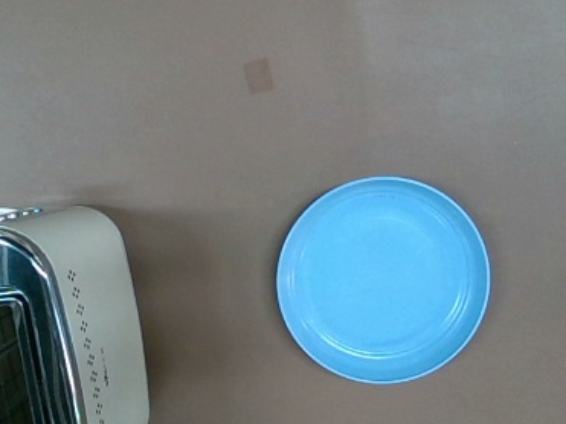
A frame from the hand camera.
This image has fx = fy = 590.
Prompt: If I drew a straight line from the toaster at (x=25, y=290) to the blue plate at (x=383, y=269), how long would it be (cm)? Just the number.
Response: 32

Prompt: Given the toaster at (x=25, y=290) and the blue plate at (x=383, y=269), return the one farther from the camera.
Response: blue plate

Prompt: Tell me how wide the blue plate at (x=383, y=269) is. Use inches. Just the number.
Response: 8

